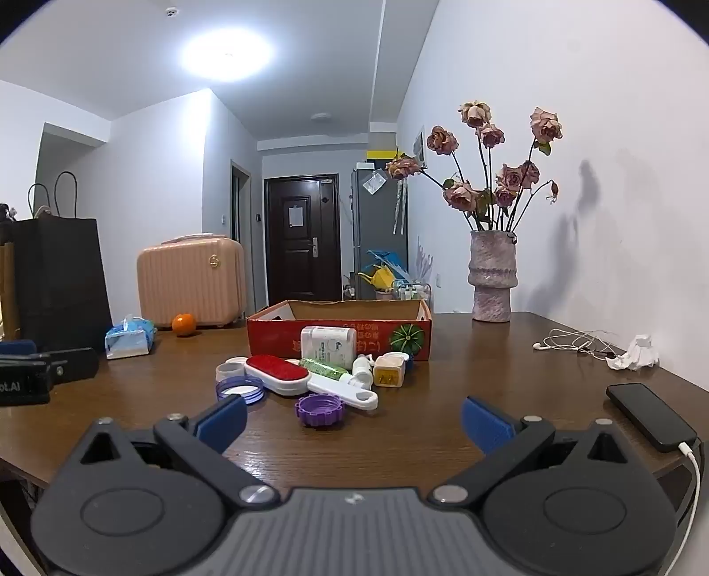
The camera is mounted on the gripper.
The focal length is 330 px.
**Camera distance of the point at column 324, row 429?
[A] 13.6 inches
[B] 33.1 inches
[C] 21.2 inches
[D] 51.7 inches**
A

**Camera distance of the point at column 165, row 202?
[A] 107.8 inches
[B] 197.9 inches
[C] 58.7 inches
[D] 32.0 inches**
A

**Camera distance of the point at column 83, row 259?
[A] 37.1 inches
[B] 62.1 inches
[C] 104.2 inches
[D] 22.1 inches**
D

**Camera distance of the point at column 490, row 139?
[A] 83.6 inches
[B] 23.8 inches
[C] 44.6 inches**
B

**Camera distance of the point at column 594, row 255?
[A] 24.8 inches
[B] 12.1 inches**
A

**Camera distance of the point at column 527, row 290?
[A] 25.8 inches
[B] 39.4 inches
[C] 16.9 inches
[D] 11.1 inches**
B

